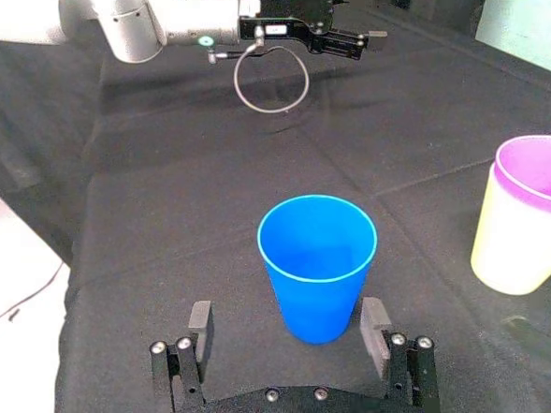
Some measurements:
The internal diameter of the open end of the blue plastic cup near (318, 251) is 6.0 centimetres.
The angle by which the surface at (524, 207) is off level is 86 deg.
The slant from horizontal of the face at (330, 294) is 82 deg.
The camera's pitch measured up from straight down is 47 deg.
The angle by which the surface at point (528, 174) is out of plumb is 12 deg.
